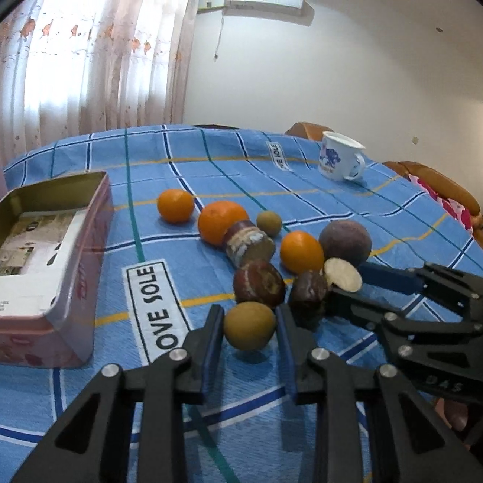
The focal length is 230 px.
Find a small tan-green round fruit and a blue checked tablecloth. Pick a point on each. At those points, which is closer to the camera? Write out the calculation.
Small tan-green round fruit: pixel (249, 326), depth ≈ 10.4 cm
Blue checked tablecloth: pixel (330, 193), depth ≈ 36.9 cm
Depths: 10.4 < 36.9
Answer: small tan-green round fruit
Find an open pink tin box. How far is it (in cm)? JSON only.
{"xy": [70, 282], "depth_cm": 9.4}
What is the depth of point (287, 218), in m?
0.269
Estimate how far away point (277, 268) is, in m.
0.192
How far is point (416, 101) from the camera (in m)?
1.781
